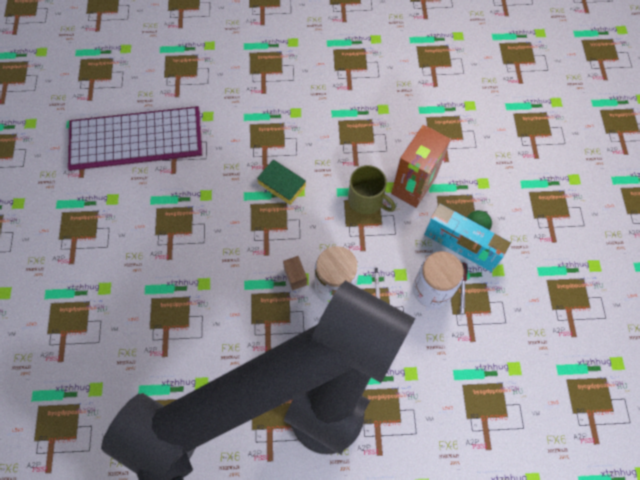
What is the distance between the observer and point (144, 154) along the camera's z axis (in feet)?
4.474

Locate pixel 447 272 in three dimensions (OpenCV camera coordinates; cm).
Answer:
(24.2, 6.2, 114.5)

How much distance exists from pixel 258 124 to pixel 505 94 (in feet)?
1.950

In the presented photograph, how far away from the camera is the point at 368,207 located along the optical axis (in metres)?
1.295

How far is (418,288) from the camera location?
1203 millimetres

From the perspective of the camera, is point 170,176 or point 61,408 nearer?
point 61,408

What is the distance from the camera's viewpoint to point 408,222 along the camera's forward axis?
132.1cm

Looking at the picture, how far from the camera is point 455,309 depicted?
124.7 cm

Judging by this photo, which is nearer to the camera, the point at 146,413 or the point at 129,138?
the point at 146,413

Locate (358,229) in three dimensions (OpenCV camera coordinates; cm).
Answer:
(8.4, -2.3, 131.4)

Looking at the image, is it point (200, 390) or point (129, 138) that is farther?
point (129, 138)

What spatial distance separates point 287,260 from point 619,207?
744 millimetres

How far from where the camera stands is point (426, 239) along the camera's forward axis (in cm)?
130.6

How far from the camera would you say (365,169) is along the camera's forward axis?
1294 mm

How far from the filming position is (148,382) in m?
1.190

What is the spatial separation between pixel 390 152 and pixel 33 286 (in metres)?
0.826

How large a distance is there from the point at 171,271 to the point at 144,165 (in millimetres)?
268
